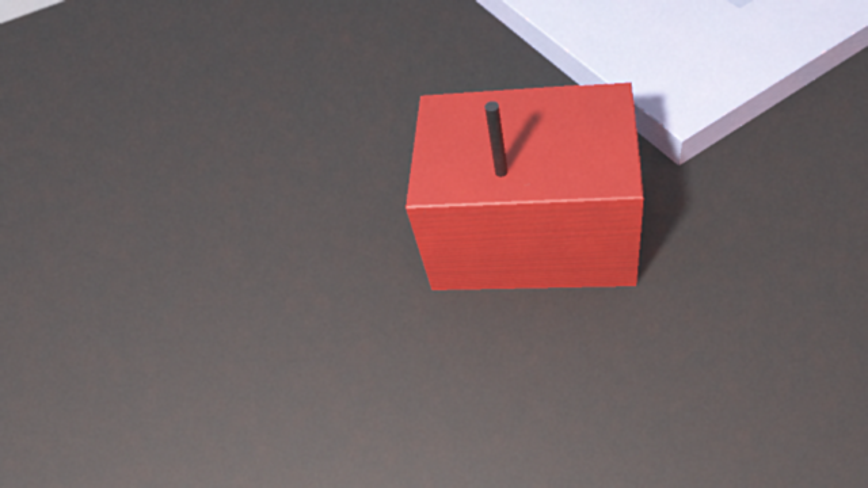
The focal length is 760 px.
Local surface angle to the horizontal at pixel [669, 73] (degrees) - 0°
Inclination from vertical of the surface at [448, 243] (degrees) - 0°
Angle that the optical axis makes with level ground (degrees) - 53°
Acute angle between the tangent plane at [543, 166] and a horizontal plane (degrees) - 0°
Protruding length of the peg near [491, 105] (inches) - 1 in
